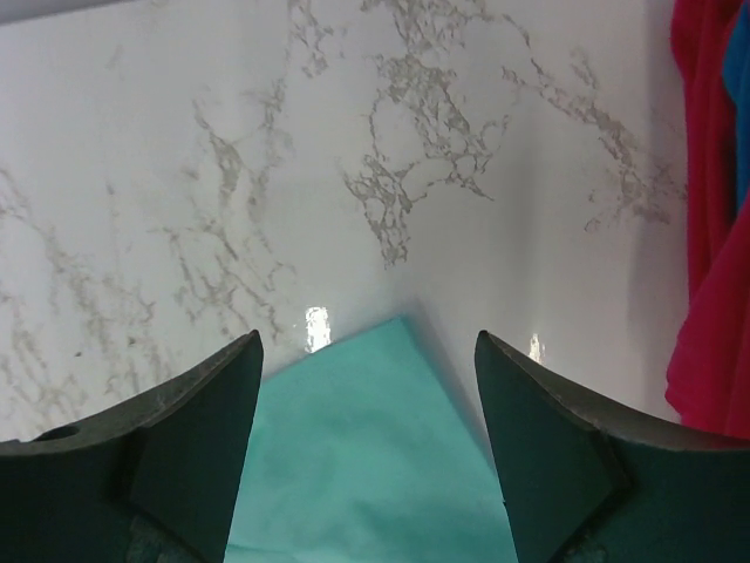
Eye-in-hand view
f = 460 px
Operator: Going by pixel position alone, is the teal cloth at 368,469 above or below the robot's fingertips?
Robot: In the picture, the teal cloth at 368,469 is below the robot's fingertips.
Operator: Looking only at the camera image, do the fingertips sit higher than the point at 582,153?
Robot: No.
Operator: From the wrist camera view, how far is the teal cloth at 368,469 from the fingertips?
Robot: Close to 11 centimeters.
